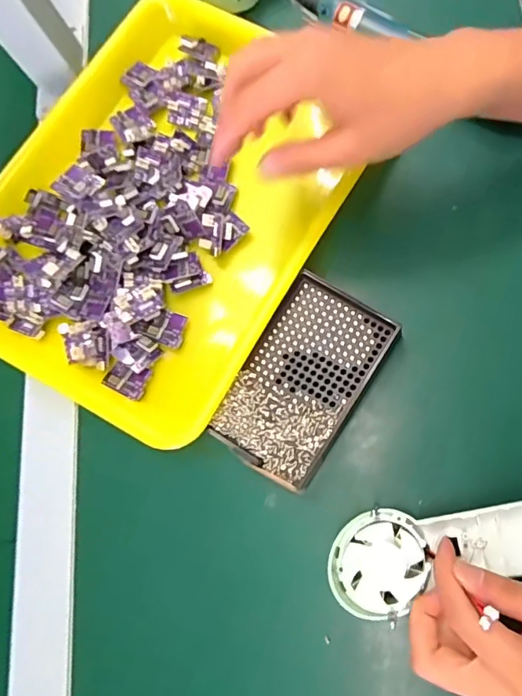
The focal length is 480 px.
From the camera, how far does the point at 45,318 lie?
1.353ft

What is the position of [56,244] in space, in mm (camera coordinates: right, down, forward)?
(-145, -75, 422)

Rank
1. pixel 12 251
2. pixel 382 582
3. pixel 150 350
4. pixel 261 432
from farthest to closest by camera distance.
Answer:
1. pixel 12 251
2. pixel 150 350
3. pixel 261 432
4. pixel 382 582

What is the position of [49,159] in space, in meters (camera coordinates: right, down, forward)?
(-0.160, -0.149, 0.455)

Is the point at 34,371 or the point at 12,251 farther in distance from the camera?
the point at 12,251

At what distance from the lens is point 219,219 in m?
0.389

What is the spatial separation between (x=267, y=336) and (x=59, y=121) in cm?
25.9

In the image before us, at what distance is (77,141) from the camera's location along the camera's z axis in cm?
46.1

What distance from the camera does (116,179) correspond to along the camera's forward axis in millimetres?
436

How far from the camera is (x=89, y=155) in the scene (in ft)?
1.423

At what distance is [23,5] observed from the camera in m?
0.425

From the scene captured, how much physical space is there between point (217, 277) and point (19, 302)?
0.481 ft

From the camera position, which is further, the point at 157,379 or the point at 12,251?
the point at 12,251

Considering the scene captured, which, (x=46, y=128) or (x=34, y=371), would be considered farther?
(x=46, y=128)

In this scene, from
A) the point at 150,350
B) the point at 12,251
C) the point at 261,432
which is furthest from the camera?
the point at 12,251

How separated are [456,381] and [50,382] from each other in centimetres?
29.2

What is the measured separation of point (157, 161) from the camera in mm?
426

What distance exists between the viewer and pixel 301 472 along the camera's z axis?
32.6 cm

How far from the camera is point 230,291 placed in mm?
397

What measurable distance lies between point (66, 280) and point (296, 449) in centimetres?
22.0

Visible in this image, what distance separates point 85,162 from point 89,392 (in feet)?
0.615

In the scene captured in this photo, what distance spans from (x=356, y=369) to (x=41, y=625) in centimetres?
26.5

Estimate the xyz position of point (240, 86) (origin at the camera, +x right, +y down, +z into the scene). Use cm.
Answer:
(-0.5, -15.0, 30.0)
